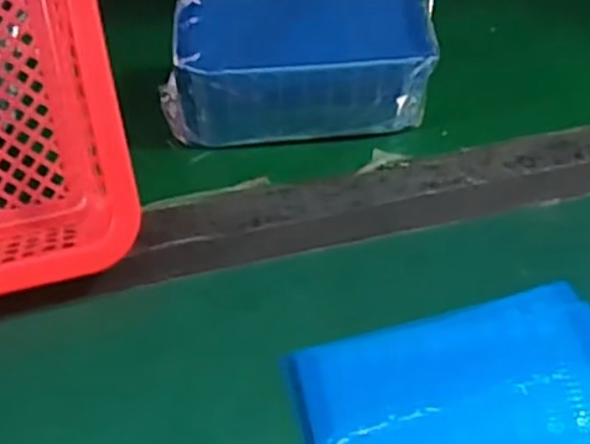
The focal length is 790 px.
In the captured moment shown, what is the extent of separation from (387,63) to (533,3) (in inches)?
7.03

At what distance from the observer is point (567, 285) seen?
339 mm

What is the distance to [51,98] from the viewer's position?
368mm

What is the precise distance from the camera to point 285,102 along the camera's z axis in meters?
0.376

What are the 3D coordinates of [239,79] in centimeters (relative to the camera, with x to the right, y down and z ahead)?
(-2.5, -6.5, 35.9)

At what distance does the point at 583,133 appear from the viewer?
0.400 m

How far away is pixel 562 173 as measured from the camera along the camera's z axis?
38.2 cm

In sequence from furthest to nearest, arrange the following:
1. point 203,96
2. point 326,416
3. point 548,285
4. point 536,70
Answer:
point 536,70
point 203,96
point 548,285
point 326,416

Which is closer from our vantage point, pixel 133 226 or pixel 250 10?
pixel 133 226

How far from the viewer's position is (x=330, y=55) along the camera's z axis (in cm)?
36.8

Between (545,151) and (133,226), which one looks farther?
(545,151)

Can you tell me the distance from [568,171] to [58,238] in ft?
0.784

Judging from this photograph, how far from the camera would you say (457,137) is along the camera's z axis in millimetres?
410

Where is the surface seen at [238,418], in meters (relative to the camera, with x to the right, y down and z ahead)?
(-0.022, 0.076, 0.306)

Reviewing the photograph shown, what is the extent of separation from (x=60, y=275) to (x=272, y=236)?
0.318 feet

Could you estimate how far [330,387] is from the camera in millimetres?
307

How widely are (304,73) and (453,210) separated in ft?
0.308

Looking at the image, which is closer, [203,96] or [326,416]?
[326,416]

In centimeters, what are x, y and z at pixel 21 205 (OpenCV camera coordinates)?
(-12.8, -0.8, 36.8)

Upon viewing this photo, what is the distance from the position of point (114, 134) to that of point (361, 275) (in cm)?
12.1

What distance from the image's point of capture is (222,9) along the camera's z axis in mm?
386

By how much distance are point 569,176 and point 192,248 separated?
0.596ft

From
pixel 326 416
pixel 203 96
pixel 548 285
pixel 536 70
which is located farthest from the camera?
pixel 536 70
